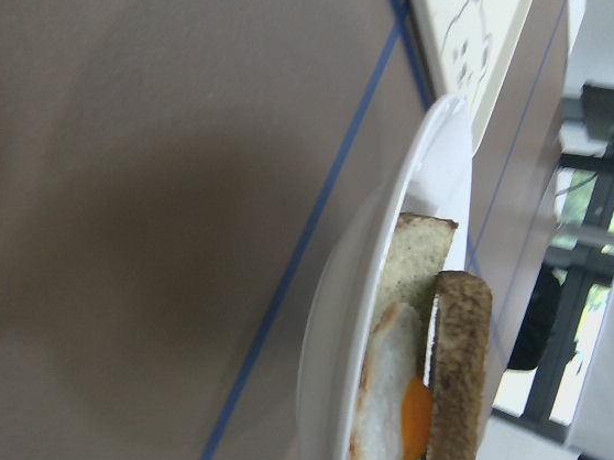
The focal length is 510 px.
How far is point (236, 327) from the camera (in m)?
0.233
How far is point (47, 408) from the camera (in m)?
0.160
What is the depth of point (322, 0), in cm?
22.6
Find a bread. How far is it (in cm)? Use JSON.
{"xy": [464, 297], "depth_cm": 16.6}
